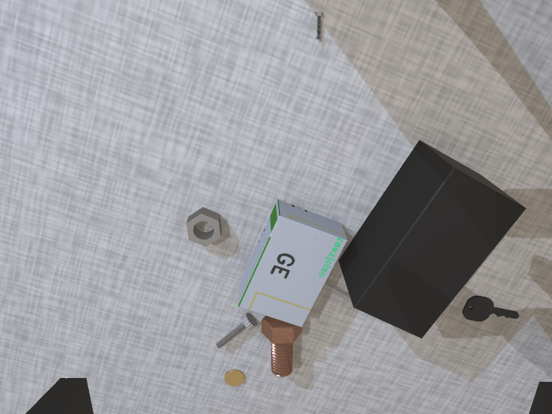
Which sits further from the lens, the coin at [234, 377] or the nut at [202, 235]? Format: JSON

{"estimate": "coin"}

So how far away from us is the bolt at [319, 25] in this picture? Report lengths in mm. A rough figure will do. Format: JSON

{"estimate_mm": 324}

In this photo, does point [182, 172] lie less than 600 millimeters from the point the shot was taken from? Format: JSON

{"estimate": true}

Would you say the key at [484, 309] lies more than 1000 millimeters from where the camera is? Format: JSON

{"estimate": false}

